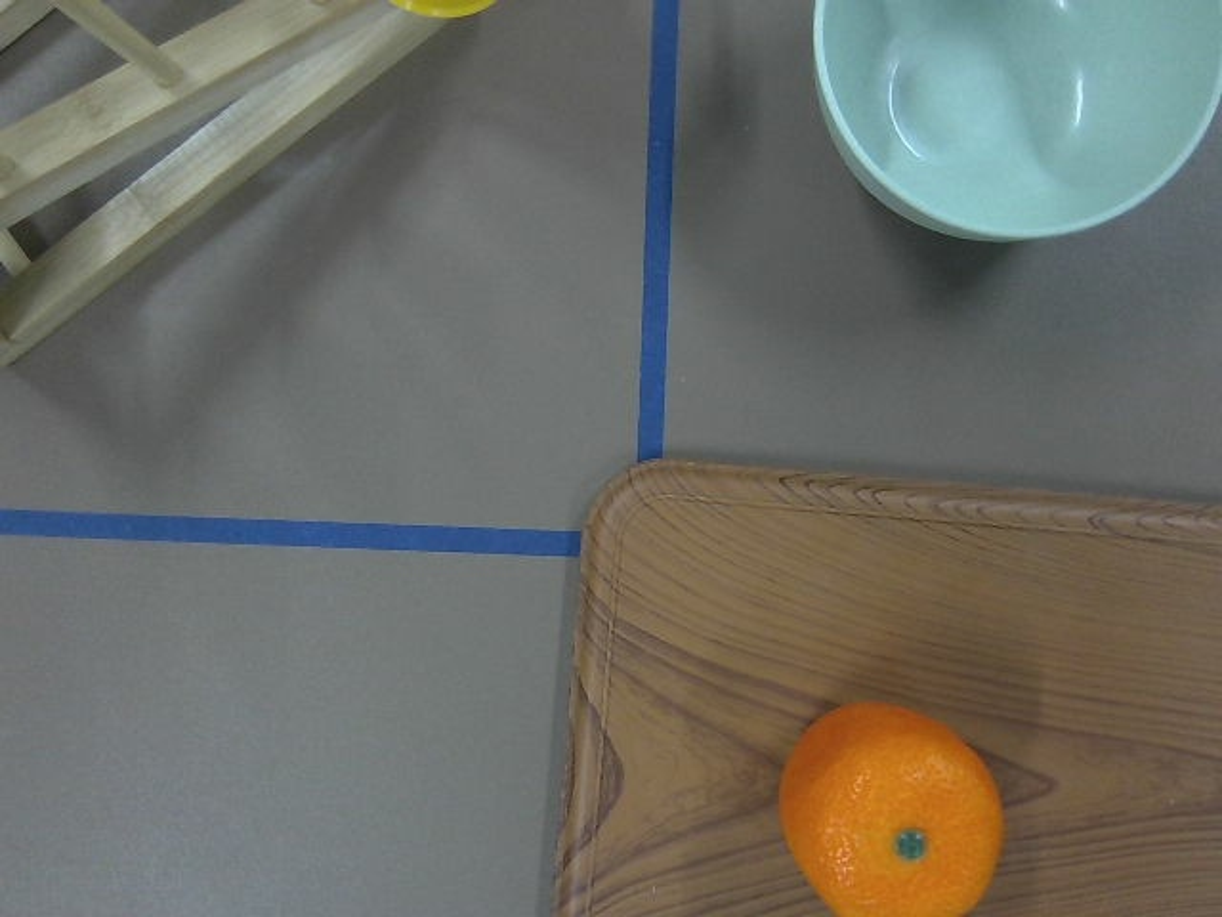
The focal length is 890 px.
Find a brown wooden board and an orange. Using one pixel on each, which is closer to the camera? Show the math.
Brown wooden board: at (757, 600), depth ≈ 32.5 cm
Orange: at (892, 826), depth ≈ 27.9 cm
Depths: 27.9 < 32.5
Closer to the camera: orange
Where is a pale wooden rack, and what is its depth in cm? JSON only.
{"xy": [273, 65], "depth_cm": 29.1}
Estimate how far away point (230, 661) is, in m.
0.340
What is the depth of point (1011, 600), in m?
0.322
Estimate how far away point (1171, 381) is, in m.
0.338
